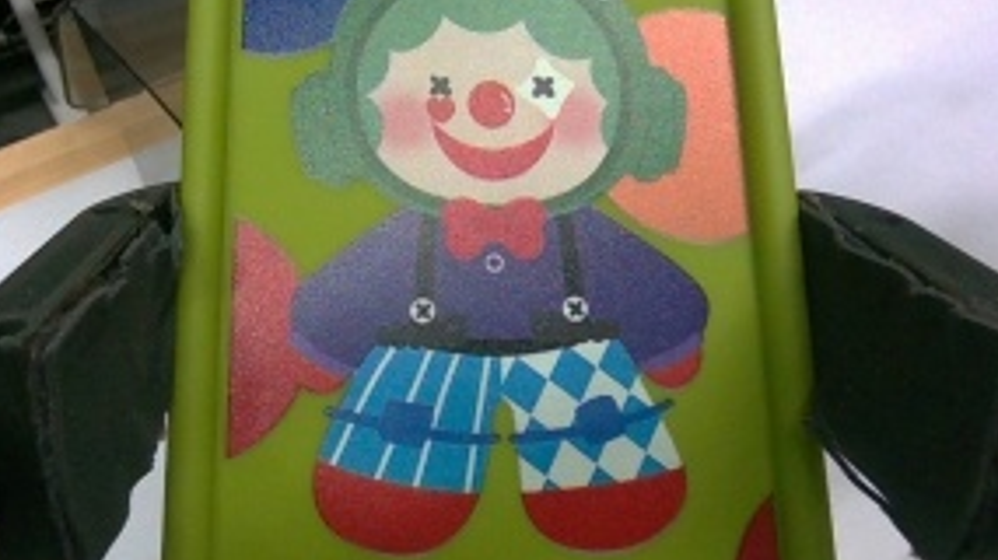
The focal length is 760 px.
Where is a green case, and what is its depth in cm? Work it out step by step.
Position in the image: (491, 442)
Opposite edges: (183, 206), (793, 206)
Apparent size = 793 - 183 = 610 px
Physical size ~ 6.9 cm
Depth = focal length * physical size / apparent size = 760 * 6.9 / 610 = 8.6 cm
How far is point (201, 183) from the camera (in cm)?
8.7
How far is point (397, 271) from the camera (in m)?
0.087
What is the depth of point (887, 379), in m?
0.072
